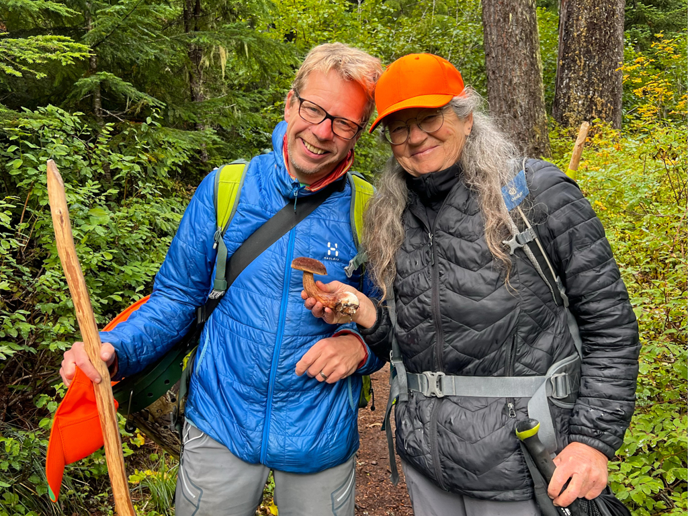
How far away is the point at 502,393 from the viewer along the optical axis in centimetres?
184

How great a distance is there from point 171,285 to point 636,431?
2.63 m

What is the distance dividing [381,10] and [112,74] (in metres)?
11.6

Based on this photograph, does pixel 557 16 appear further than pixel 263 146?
Yes

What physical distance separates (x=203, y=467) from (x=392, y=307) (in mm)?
1054

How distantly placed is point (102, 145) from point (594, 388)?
12.8ft

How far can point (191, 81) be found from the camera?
6.27 metres

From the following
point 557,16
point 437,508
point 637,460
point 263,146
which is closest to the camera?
point 437,508

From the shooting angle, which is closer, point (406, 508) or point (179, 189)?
point (406, 508)

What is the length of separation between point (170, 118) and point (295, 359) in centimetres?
412

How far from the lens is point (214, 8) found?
6.34 meters

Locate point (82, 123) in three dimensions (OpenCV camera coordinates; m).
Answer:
(-2.39, -1.22, 4.70)

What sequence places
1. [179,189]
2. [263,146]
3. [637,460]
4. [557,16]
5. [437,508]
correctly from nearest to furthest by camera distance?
1. [437,508]
2. [637,460]
3. [179,189]
4. [263,146]
5. [557,16]

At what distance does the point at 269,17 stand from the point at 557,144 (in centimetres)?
520

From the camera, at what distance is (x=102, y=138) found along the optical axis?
163 inches

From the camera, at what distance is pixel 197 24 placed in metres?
6.19

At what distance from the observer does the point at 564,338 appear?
1858mm

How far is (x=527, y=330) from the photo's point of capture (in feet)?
5.98

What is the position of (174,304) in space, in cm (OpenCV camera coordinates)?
(-75, 20, 229)

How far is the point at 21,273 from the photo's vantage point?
3.82 meters

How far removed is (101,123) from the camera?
486 centimetres

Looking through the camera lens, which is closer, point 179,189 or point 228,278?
point 228,278

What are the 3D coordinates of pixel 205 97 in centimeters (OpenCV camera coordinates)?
(-189, -219, 705)
